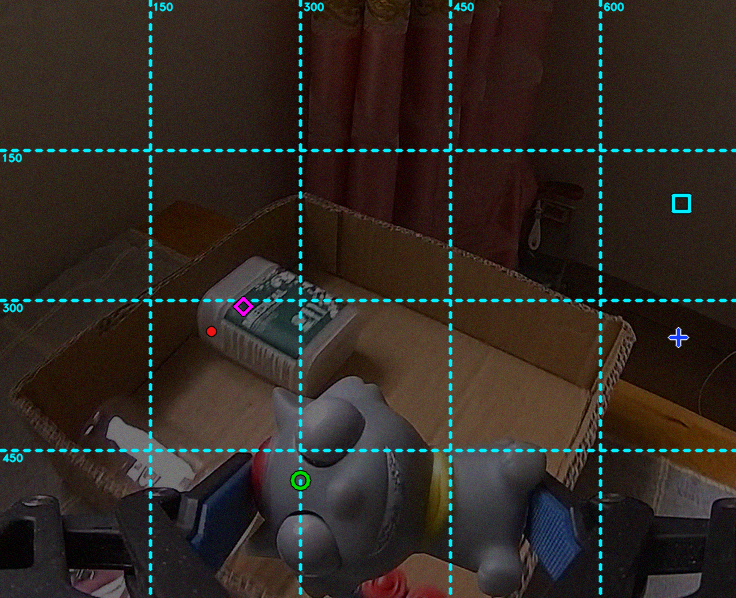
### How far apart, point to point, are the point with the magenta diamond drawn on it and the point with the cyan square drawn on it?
1.113m

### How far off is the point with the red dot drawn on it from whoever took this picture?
0.335m

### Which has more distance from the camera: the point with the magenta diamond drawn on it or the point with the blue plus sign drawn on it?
The point with the blue plus sign drawn on it

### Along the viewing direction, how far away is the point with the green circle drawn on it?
0.109m

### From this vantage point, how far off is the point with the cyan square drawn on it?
1.105m

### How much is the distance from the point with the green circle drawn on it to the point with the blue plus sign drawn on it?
1.356m

